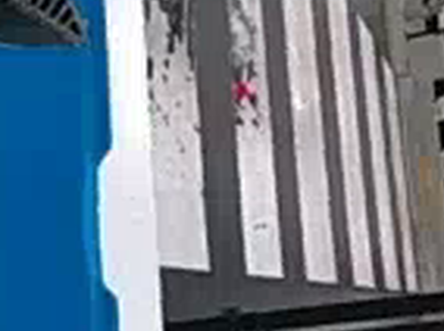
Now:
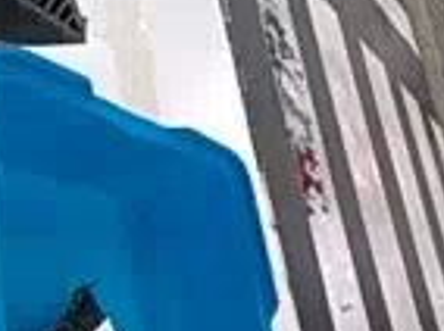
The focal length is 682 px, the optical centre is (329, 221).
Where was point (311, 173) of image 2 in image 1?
[247, 83]
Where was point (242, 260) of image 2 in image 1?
[75, 90]
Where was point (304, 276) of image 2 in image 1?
[222, 188]
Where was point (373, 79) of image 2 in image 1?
[331, 4]
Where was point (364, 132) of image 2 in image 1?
[311, 56]
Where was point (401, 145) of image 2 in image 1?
[348, 77]
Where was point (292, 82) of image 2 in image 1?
out of view
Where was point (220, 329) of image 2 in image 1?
[35, 165]
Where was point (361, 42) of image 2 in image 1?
out of view
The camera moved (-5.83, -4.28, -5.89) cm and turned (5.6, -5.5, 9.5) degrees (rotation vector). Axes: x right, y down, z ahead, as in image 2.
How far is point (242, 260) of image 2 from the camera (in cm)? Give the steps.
In image 1: (75, 90)
Lens distortion: small
With the camera's turn undone = (75, 90) rotated by (-5.6, 5.5, -9.5) degrees = (137, 197)
Disparity in x = 137 − 242 = -105 px
Pixels from centre = 137 − 329 = -192 px
Depth = (focal length × move right − pixels from centre × move ahead) / disparity = (682 × (-5.83) − (-192) × (-5.89)) / (-105) = (-3976.06 − 1130.88) / (-105) = -5106.94 / (-105) = 48.6 cm
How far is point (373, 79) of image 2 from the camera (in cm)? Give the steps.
In image 1: (331, 4)
Lens distortion: small
With the camera's turn undone = (331, 4) rotated by (-5.6, 5.5, -9.5) degrees = (366, 72)
Disparity in x = 366 − 373 = -7 px, too small to triangulate
Depth ≈ 478.4 cm
